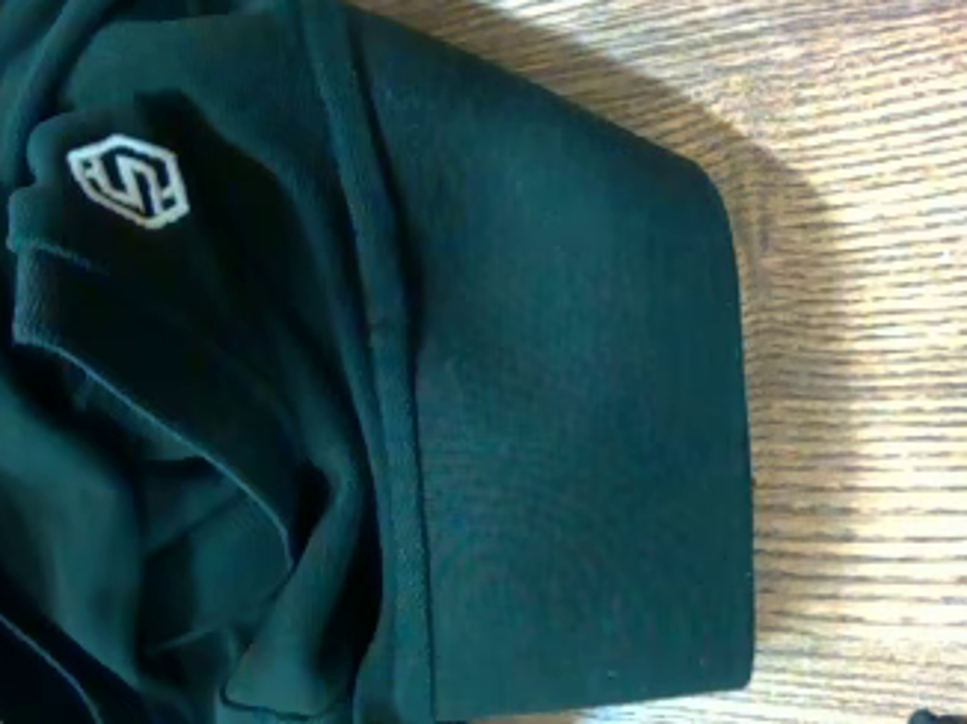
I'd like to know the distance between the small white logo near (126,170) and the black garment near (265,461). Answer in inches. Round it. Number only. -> 2
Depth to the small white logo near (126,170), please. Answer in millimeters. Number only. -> 157
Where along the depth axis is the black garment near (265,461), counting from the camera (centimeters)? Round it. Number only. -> 17
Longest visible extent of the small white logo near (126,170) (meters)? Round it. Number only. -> 0.02
